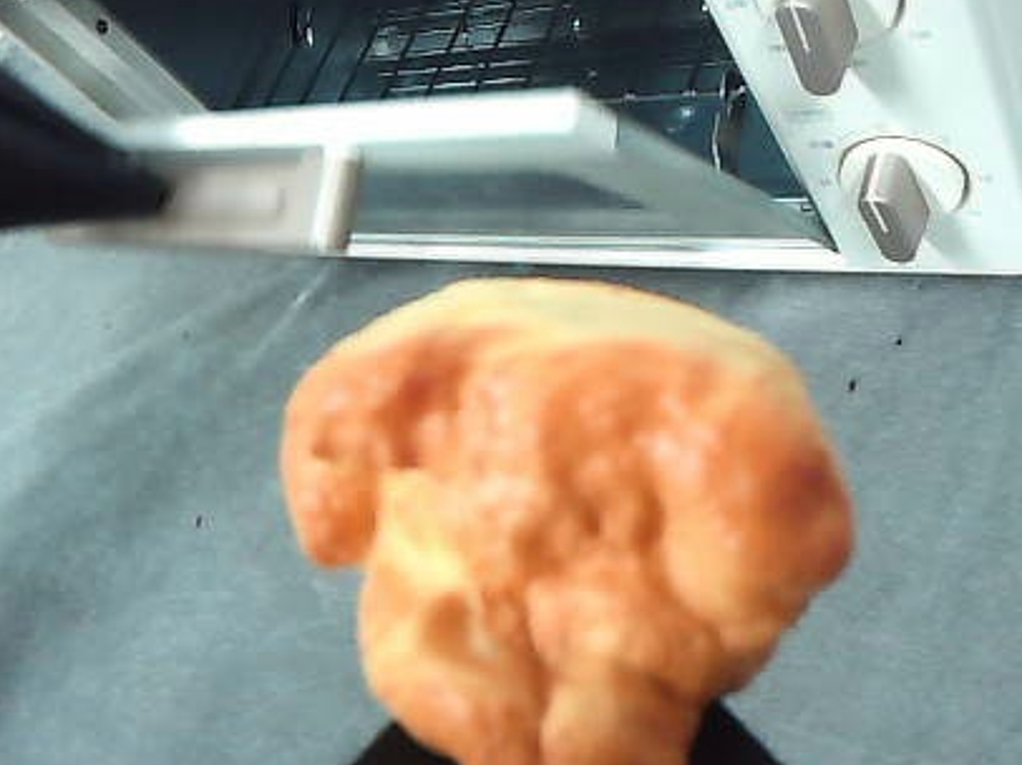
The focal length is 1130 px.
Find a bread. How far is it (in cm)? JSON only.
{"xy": [580, 484], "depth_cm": 8.4}
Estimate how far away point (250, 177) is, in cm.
32.3
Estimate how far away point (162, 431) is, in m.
0.57
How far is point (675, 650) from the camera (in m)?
0.08
